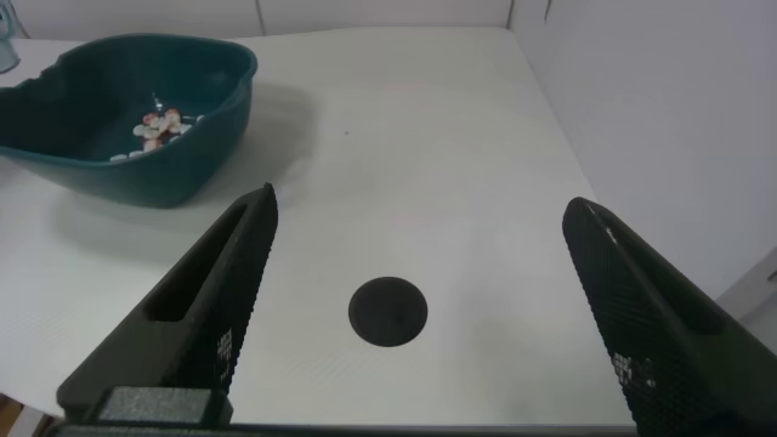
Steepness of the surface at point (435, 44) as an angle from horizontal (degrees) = 0°
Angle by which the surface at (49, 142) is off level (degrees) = 71°
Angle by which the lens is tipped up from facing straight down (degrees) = 42°
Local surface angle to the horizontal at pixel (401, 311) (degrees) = 1°
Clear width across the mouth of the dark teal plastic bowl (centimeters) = 20.5 centimetres
